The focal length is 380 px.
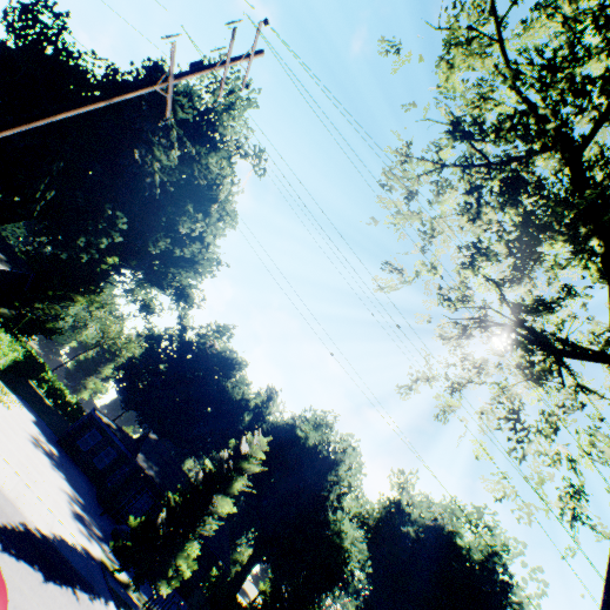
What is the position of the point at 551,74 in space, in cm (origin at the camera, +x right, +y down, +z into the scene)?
(566, -530, 838)

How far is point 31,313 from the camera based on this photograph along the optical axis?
39.0 metres

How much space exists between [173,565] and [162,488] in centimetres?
1254

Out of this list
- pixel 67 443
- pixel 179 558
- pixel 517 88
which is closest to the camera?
pixel 517 88

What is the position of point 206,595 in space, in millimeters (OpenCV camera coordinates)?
(-10963, 32151, 43145)

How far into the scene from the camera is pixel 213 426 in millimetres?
54170

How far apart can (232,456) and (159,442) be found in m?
16.8

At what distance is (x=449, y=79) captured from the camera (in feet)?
42.6

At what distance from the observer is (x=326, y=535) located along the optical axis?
1503 inches

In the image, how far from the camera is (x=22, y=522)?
1301 cm

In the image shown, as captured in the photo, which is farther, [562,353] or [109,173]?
[109,173]

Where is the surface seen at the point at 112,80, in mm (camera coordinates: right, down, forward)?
(-15556, -18155, 29852)

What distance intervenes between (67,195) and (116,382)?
29.8m

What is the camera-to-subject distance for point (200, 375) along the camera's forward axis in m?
55.8

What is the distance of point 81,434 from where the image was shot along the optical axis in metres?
32.3

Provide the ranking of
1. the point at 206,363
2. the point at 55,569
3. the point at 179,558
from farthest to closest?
the point at 206,363 > the point at 179,558 > the point at 55,569

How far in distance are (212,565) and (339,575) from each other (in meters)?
12.1

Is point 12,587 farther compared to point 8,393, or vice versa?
point 8,393

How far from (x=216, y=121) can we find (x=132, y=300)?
2788cm

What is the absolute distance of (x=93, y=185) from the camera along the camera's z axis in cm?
3435

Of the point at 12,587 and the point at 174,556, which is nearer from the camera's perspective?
the point at 12,587

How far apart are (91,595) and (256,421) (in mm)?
31623

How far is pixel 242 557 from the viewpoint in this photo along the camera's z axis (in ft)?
217
